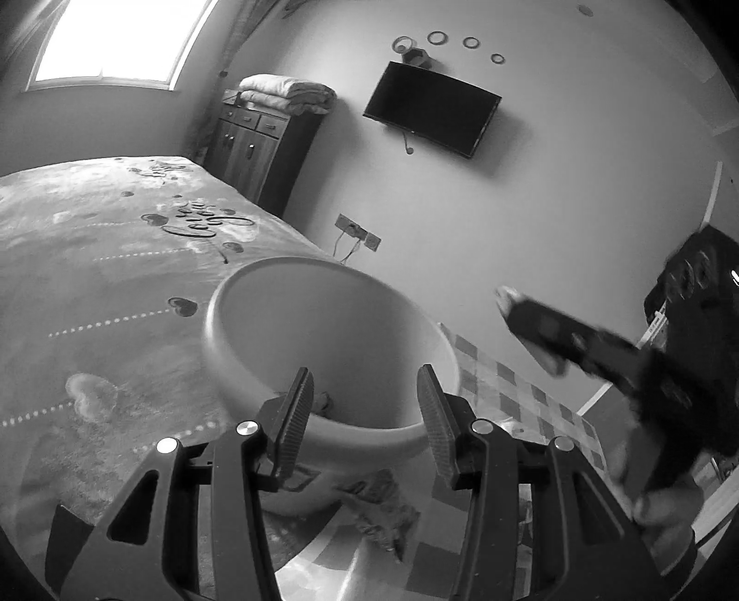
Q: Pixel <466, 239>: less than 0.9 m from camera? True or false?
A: false
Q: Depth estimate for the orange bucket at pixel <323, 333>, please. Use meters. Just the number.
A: 0.32
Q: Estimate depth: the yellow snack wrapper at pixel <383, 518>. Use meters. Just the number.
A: 0.18
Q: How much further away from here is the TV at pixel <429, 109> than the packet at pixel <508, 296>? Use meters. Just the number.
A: 1.16
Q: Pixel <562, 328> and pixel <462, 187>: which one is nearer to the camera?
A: pixel <562, 328>
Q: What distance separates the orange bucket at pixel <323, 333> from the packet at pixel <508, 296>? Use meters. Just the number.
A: 0.23
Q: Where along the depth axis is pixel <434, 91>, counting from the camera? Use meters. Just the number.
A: 1.24
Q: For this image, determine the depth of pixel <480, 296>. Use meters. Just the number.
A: 1.54
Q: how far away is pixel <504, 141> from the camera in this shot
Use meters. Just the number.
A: 1.24
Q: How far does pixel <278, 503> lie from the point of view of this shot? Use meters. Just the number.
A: 0.23
